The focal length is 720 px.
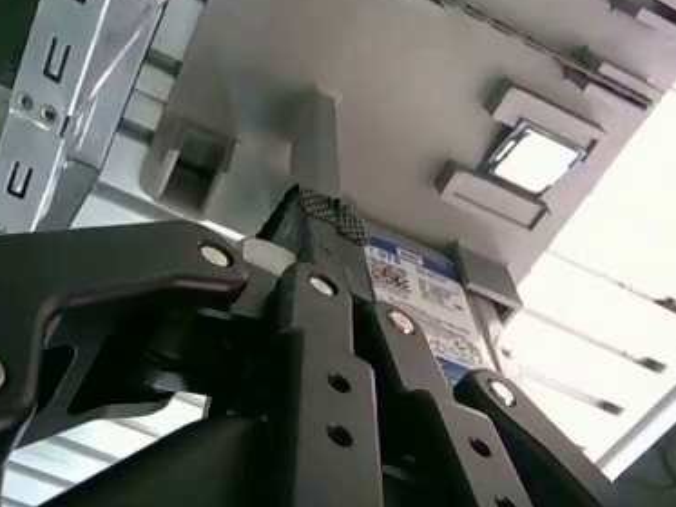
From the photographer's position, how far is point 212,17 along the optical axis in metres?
0.335

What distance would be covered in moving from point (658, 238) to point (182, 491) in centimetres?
39.2

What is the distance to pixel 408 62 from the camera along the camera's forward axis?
34.9 centimetres

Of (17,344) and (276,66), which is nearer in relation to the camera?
(17,344)

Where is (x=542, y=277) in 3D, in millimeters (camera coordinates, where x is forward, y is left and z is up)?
(424, -116, -14)

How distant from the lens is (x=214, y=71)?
1.143ft

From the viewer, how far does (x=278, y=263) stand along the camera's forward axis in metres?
0.138

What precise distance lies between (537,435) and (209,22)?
0.905 feet

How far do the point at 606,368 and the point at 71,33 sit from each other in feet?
1.285

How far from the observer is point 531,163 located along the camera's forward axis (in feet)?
1.212

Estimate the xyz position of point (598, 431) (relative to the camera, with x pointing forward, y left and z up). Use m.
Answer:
(0.489, -0.172, -0.118)

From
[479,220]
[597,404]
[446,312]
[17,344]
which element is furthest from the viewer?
[597,404]

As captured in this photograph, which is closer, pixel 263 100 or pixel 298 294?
pixel 298 294

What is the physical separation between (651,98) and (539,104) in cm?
4.8

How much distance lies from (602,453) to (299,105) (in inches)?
12.60

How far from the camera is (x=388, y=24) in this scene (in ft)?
1.116

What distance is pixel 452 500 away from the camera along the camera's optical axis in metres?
0.090

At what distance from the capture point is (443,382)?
0.398ft

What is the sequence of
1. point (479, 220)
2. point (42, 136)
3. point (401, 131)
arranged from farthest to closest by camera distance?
point (479, 220) → point (401, 131) → point (42, 136)

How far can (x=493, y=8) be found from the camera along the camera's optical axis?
33.8 cm

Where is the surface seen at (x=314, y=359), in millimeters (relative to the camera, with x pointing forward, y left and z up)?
(99, 3, -15)

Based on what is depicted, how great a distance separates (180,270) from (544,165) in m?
0.296

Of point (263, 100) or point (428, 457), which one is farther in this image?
point (263, 100)
